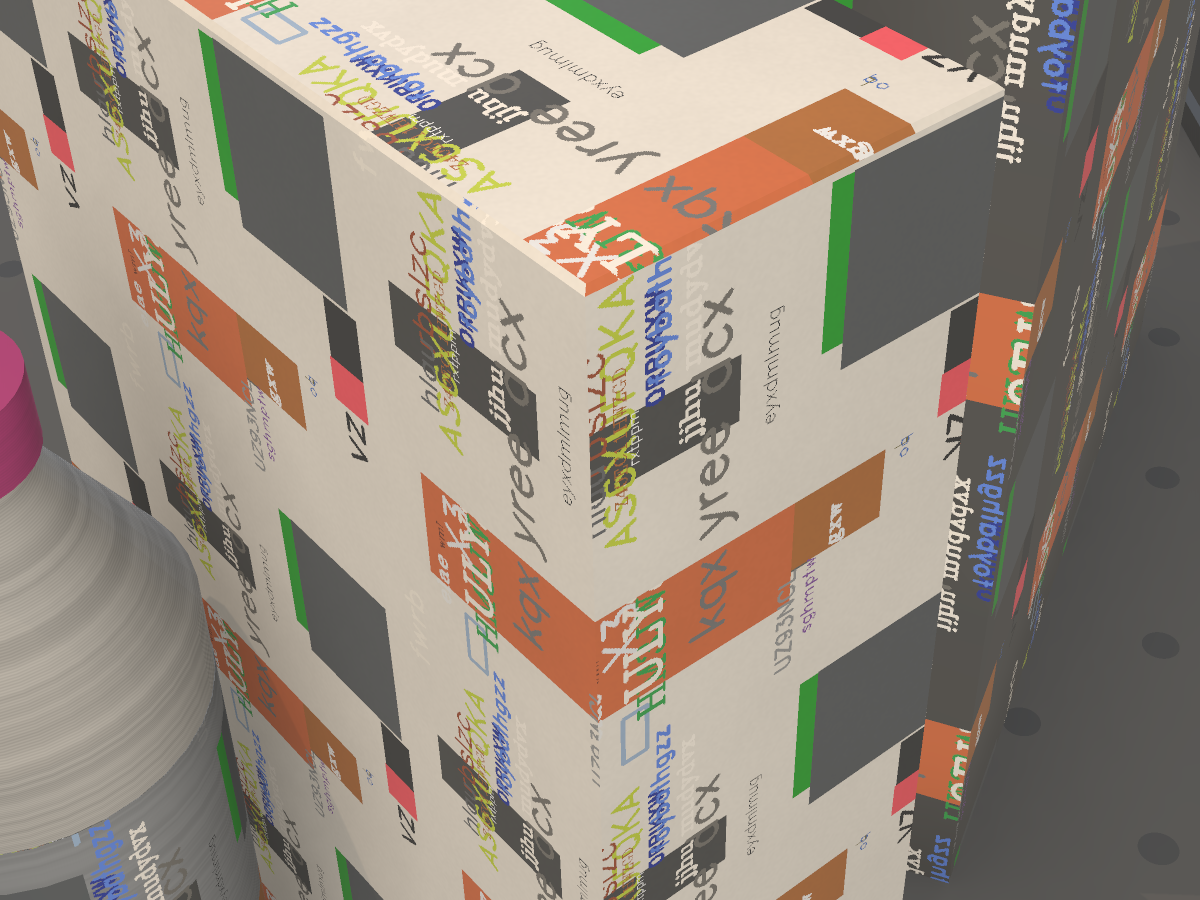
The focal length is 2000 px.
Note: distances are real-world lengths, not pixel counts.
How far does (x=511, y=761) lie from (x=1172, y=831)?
0.198 m

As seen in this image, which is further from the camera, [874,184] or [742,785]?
[742,785]

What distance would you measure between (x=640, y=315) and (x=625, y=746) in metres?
0.063

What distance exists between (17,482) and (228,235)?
4.9 centimetres

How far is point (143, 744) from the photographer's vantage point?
0.296 m

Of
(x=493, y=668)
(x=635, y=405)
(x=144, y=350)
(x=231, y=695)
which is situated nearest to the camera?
(x=635, y=405)

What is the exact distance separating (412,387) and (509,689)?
0.138 ft

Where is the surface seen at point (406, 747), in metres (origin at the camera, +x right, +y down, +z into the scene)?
(-0.028, 0.043, 0.290)

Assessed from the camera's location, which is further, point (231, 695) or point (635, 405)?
point (231, 695)

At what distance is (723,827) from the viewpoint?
26.7 cm

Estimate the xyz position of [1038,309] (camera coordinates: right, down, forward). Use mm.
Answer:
(68, -22, 311)

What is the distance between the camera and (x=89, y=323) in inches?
12.71

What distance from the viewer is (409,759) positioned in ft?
0.957

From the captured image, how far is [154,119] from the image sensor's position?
0.263m

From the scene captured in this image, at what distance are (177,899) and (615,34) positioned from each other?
0.533 ft

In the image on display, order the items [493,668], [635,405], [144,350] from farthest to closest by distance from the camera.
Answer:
1. [144,350]
2. [493,668]
3. [635,405]

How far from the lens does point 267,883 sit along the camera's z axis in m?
0.386

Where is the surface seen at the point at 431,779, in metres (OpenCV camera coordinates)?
(-0.024, 0.047, 0.288)

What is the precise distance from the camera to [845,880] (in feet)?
0.987

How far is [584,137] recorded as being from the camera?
0.707 feet

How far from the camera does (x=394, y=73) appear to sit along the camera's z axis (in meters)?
0.227

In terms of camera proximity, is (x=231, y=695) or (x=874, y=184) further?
(x=231, y=695)

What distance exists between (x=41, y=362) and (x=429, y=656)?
0.980ft
